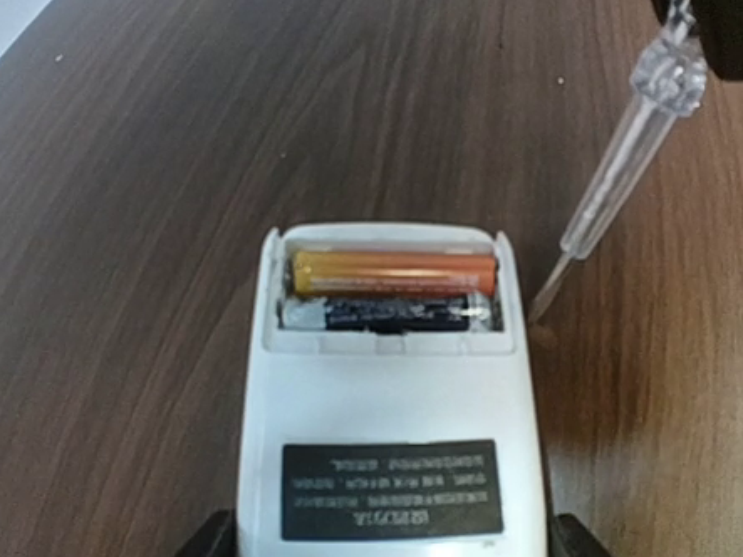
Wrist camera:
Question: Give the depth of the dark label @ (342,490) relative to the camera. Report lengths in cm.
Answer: ~8.7 centimetres

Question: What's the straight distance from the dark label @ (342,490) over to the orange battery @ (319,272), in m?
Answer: ~0.047 metres

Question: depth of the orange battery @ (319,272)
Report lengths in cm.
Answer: ~11.7 centimetres

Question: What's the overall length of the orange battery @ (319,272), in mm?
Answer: ~43 millimetres

